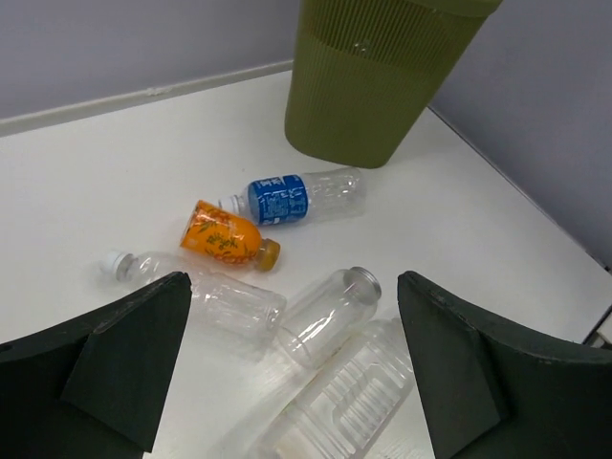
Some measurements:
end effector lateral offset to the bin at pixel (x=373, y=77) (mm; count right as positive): 93
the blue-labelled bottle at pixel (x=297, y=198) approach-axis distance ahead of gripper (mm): 276
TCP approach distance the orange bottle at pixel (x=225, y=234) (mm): 198
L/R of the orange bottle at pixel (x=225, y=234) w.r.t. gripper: left
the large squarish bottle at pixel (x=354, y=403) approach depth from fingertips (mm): 18
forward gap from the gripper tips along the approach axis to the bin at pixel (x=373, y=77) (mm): 391
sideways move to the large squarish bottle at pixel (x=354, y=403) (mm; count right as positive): 50
